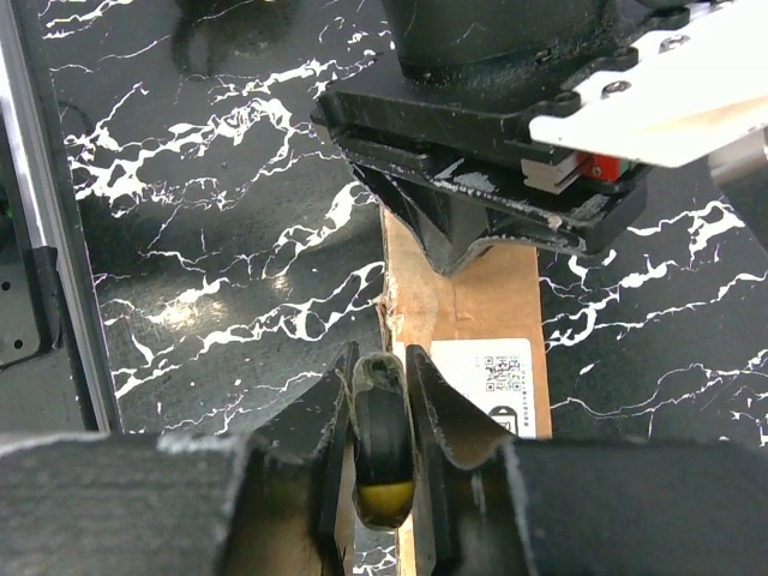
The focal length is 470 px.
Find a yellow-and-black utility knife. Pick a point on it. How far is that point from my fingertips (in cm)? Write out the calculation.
Where the fingertips would meet: pixel (383, 354), depth ~ 14.9 cm
Yellow-and-black utility knife: pixel (384, 438), depth ~ 10.6 cm
Ahead = object depth - fingertip depth = 10.6 - 14.9 = -4.3 cm
Right of the fingertips ~ 0.1 cm
Down from the fingertips ~ 1.3 cm
Straight-line distance = sqrt(ahead**2 + right**2 + down**2) = sqrt((-4.3)**2 + 0.1**2 + 1.3**2) = 4.5 cm
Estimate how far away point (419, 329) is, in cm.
22.0
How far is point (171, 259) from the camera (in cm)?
31.0
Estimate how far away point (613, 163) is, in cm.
9.6
